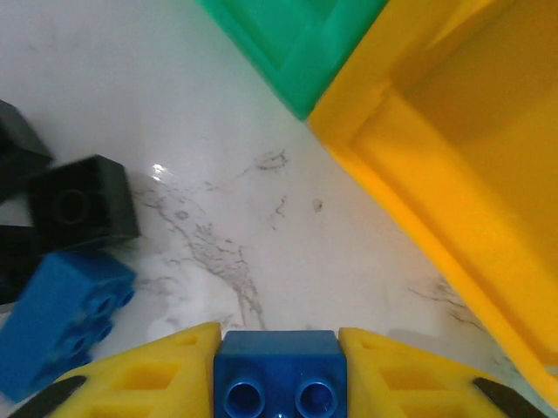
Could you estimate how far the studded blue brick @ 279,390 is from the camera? Estimated at 77 mm.
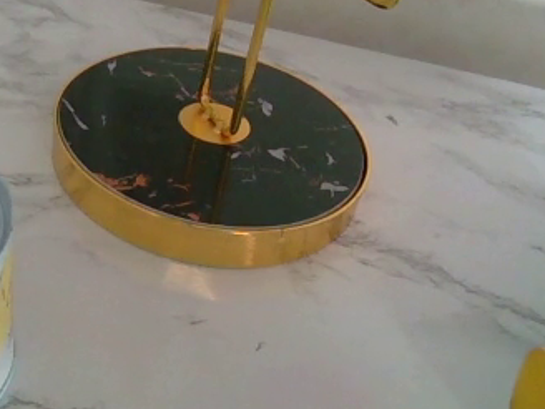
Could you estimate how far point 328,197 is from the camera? Estimated at 293 mm.
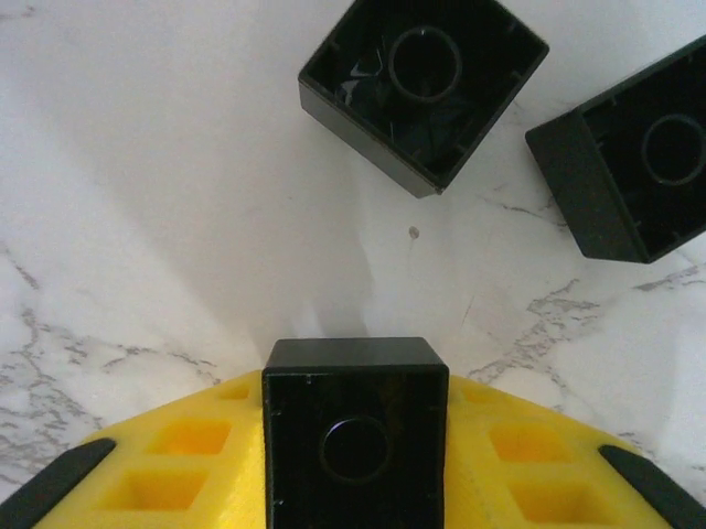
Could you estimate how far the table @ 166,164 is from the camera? Estimated at 93 mm.
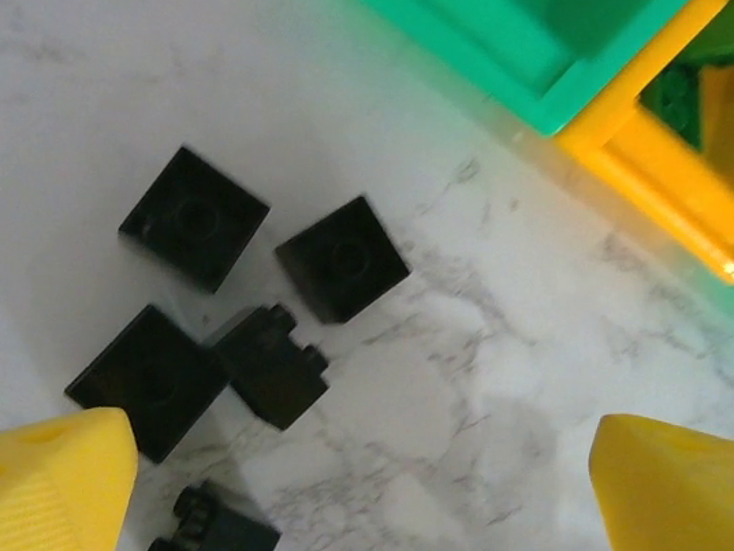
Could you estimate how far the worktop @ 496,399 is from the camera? Estimated at 219 mm.
